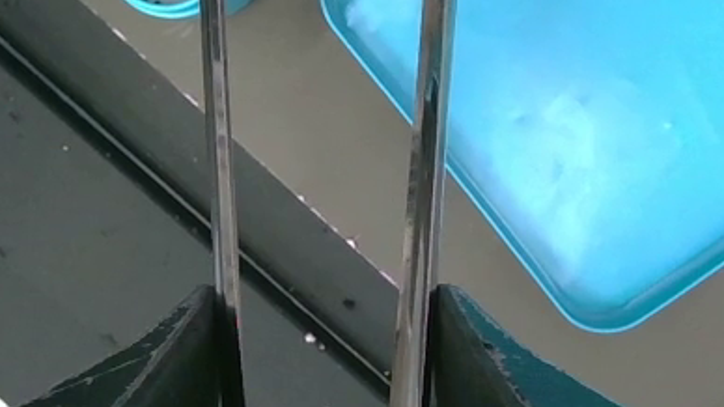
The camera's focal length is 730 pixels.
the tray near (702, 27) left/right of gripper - Right
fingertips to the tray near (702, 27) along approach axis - 5.6 in
